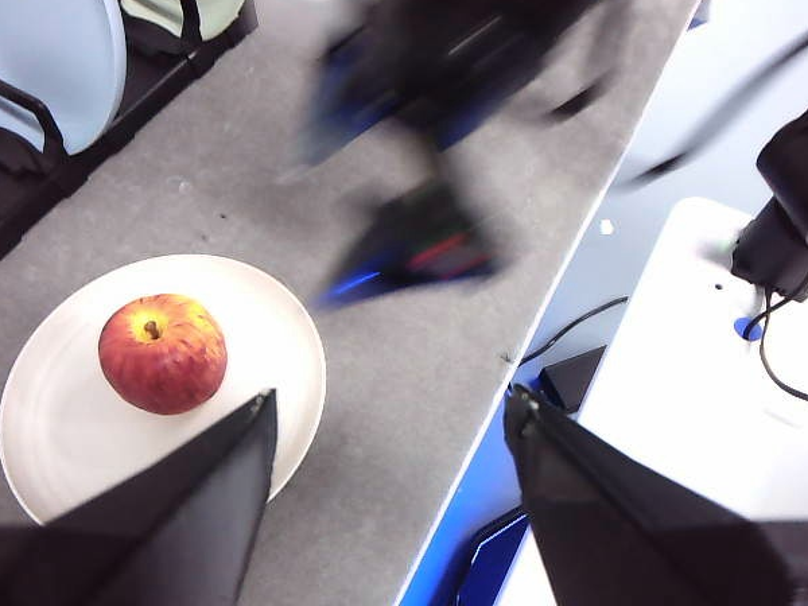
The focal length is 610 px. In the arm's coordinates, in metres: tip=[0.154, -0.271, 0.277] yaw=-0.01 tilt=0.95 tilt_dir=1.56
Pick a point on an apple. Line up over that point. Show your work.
Apple: pixel (163, 357)
Going straight down, the gripper lands at: (393, 589)
Error right in the picture ≈ -0.130 m
Error up in the picture ≈ 0.109 m
Picture right, in the arm's axes = (cos(yaw), sin(yaw)) = (cos(-0.01), sin(-0.01)) = (1.000, -0.010)
Picture up, in the arm's axes = (-sin(yaw), cos(yaw)) = (0.010, 1.000)
Move = error right × picture right + error up × picture up = -0.130 × (1.000, -0.010) + 0.109 × (0.010, 1.000) = (-0.129, 0.110) m
New position = tip + move = (0.154, -0.271) + (-0.129, 0.110) = (0.025, -0.161) m
Distance to move = √((-0.129)² + 0.110²) = 0.170 m
Lined up already (within 0.02 m)? 0.170 ≥ 0.02, so no
